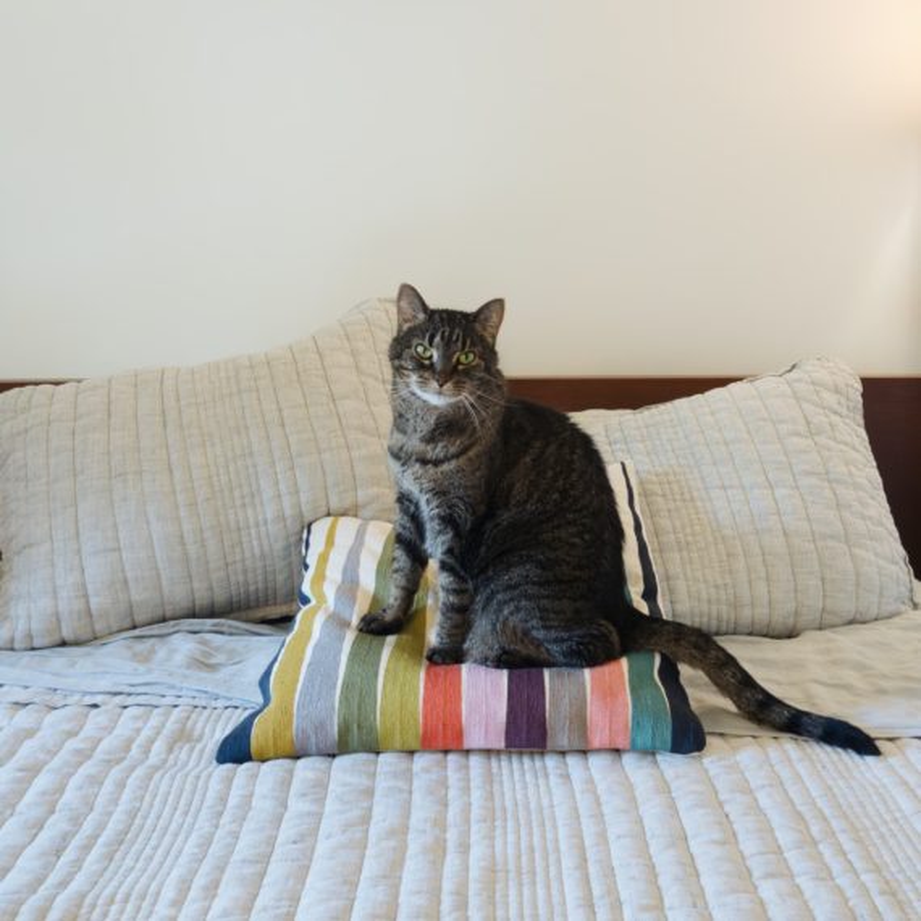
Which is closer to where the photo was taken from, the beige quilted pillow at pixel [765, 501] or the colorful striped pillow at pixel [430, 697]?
The colorful striped pillow
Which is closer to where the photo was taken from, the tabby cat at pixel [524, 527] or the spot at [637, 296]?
The tabby cat at pixel [524, 527]
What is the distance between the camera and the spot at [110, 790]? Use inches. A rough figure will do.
42 in
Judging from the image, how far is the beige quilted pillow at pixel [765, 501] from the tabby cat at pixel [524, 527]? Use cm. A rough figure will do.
34 cm
